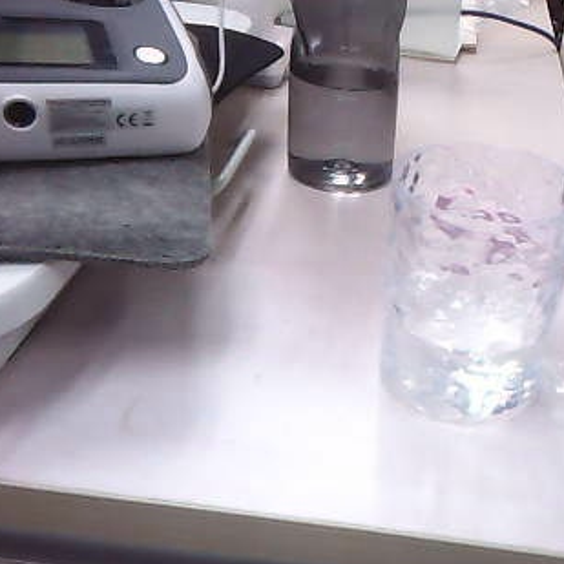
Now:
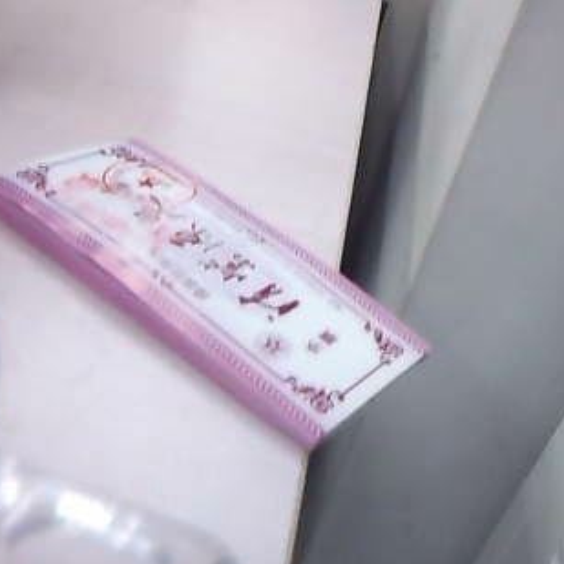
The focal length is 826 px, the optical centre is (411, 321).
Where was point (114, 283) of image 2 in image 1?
hidden
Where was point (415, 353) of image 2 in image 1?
out of view
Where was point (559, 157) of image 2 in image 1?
out of view
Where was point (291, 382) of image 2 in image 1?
out of view
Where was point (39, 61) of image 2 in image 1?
[411, 154]
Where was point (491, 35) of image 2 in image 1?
out of view
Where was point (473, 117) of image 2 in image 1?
out of view
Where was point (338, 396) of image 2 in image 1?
out of view
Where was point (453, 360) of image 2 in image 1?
out of view
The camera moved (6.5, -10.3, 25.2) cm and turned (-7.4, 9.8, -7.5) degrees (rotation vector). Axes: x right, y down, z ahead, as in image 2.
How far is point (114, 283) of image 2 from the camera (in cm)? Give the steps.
Same point in image 1: hidden, so can't triangulate
Depth by eye ≈ 23.7 cm
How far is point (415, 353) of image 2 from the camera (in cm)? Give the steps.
Same point in image 1: out of view, so can't triangulate
Depth by eye ≈ 25.5 cm
